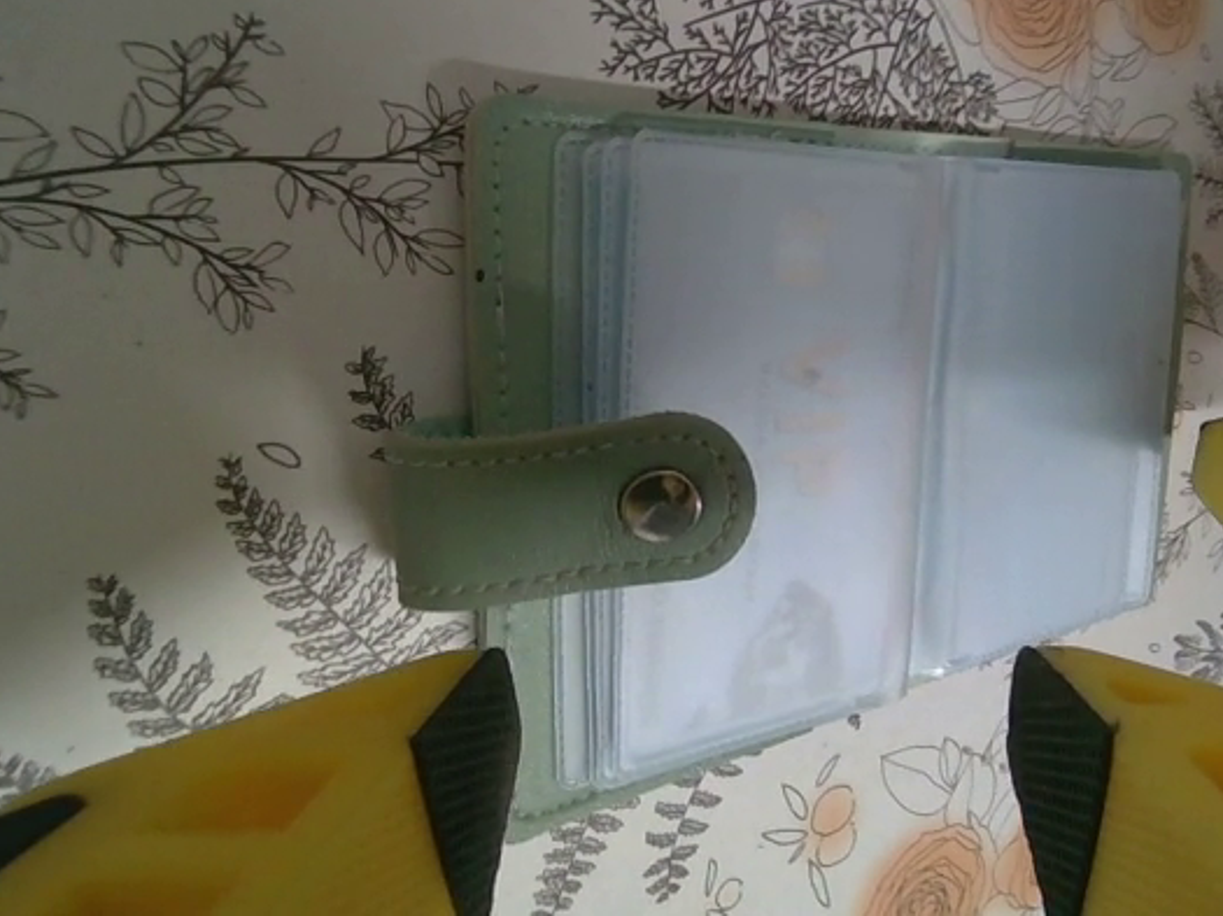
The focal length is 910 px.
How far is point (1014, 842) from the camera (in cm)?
20.7
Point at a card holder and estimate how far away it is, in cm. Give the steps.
Position in the image: (921, 327)
Edge pixels: (757, 746), (812, 126)
Apparent size = sqrt((812 - 757)^2 + (746 - 126)^2) = 622 px
Physical size: about 10.0 cm
Depth = focal length * physical size / apparent size = 910 * 10.0 / 622 = 14.6 cm
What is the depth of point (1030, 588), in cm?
18.3
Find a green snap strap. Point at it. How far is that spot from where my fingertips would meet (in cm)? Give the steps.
Where the fingertips would meet: at (763, 690), depth: about 9.4 cm
Green snap strap: at (627, 502), depth: about 10.9 cm
Ahead = object depth - fingertip depth = 10.9 - 9.4 = 1.5 cm
Right of the fingertips: about -1.6 cm
Down from the fingertips: about -1.7 cm
Straight-line distance = sqrt(ahead^2 + right^2 + down^2) = sqrt(1.5^2 + (-1.6)^2 + (-1.7)^2) = 2.8 cm
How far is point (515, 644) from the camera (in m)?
0.13
